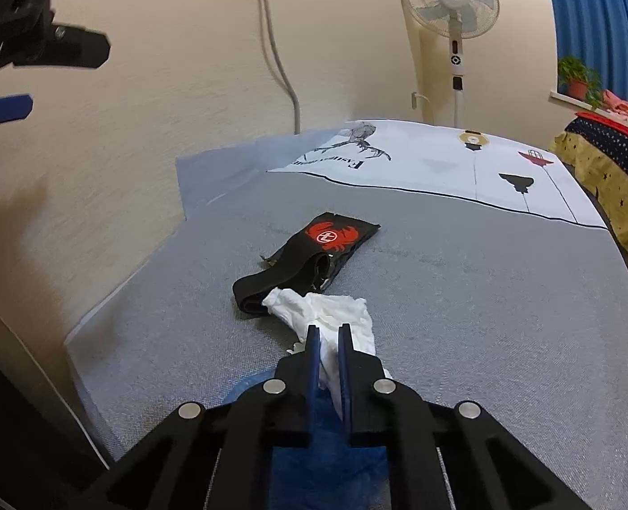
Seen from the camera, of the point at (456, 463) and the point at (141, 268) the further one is the point at (141, 268).
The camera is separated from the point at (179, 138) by 265 mm.
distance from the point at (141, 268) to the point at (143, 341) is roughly 108 mm
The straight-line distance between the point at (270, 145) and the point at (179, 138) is 159 mm.
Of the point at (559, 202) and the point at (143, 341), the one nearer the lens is the point at (143, 341).
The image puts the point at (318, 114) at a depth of 487 mm.
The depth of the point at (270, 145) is 394 mm.
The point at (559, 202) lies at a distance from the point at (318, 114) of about 440 mm.
